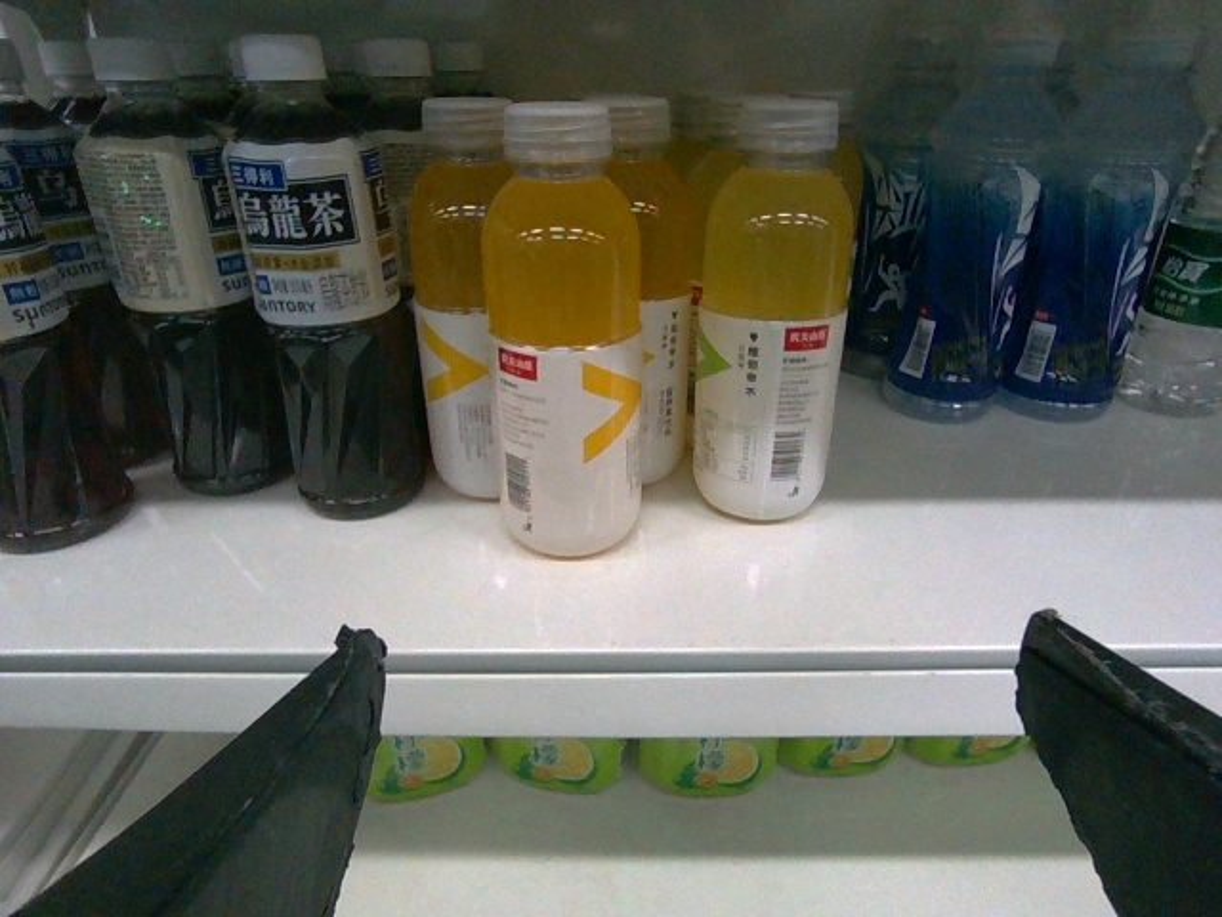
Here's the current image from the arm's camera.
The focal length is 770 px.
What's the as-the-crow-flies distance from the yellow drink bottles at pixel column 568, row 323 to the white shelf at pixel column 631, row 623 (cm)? 12.2cm
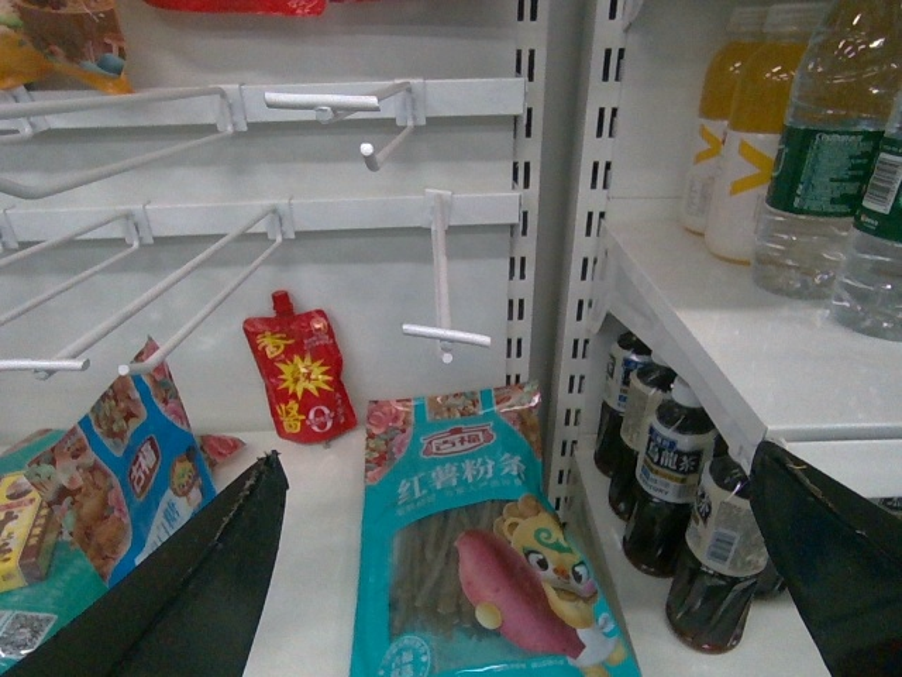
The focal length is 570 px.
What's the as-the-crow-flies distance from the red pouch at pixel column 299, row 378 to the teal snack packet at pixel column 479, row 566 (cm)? 29.5cm
